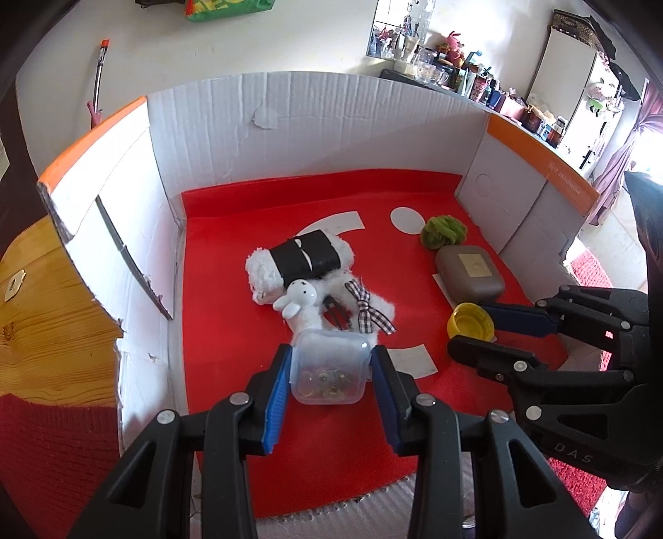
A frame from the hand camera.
the white cardboard box seen at (x=216, y=137) depth (from camera) - 13.4 cm
camera range to the surface at (x=268, y=485) - 8.6 cm
the surface at (x=461, y=310) camera range - 14.3 cm
the surface at (x=201, y=220) depth (from camera) - 17.3 cm
depth of the surface at (x=326, y=135) - 16.2 cm
closer to viewer the surface at (x=547, y=254) vs the surface at (x=407, y=398) - The surface at (x=407, y=398)
